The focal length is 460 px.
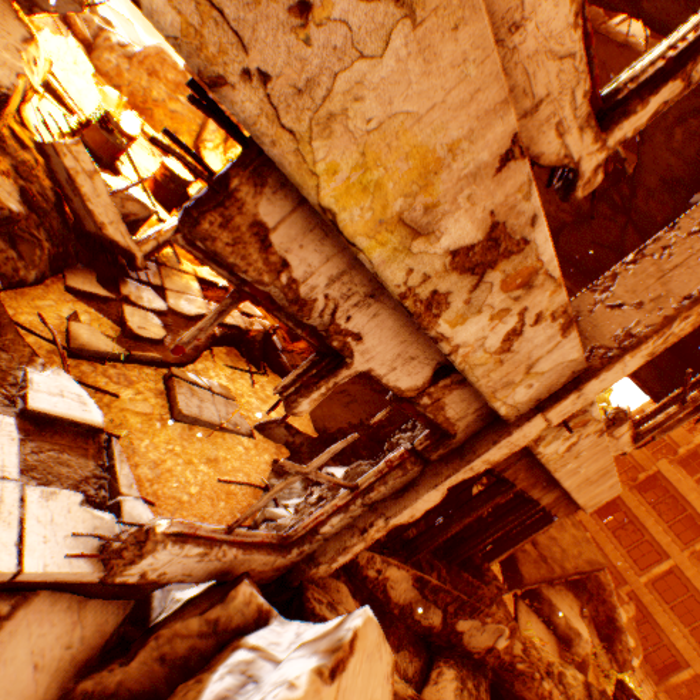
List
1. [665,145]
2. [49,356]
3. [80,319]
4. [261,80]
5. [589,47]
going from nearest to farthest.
[261,80]
[589,47]
[49,356]
[80,319]
[665,145]

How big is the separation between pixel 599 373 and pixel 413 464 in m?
1.47

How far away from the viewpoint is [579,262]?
357 inches

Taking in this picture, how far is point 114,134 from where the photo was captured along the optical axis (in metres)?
7.88

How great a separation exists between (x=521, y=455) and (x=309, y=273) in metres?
3.28

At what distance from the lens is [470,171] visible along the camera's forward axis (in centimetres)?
159

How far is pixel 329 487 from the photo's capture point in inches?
150

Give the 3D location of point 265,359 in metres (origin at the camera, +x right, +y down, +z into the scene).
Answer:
(-1.29, 0.17, 7.23)

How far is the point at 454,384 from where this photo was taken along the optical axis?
2724mm

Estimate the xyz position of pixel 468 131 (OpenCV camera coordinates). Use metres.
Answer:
(0.38, -0.69, 1.49)

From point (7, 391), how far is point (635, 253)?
4.44 m

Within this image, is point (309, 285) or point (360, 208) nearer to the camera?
point (360, 208)

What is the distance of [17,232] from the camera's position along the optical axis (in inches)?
189

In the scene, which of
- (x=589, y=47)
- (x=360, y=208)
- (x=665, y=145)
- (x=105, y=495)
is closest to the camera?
(x=360, y=208)

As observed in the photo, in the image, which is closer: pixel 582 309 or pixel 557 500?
pixel 582 309

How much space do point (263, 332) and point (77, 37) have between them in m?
9.42

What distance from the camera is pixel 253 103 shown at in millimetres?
1210

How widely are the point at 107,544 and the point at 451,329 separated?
2371mm

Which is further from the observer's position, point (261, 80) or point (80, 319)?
point (80, 319)

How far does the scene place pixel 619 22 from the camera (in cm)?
1294

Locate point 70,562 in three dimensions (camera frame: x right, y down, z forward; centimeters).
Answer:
(-155, 119, 257)

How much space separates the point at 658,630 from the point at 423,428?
104 ft

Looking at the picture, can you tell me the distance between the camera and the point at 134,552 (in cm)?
269
